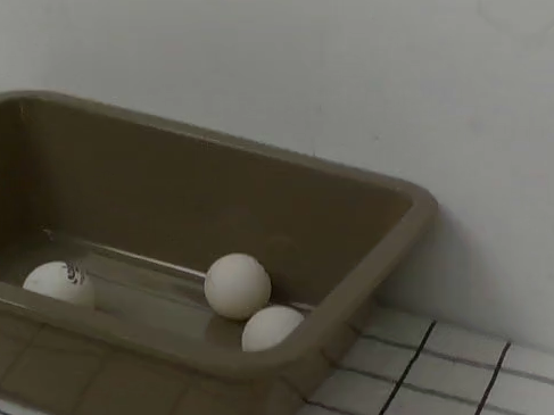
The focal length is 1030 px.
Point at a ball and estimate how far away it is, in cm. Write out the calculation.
Location: (234, 284)
Edge pixels: (213, 309), (259, 263)
Span in pixels = √((259 − 213)² + (309 − 263)²) = 65 px
True span ≈ 4.0 cm
Distance from the camera = focal length × true span ÷ span in pixels = 1030 × 4.0 ÷ 65 = 63.4 cm
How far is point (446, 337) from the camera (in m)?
0.630
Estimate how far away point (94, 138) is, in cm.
67.0
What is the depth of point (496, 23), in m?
0.546
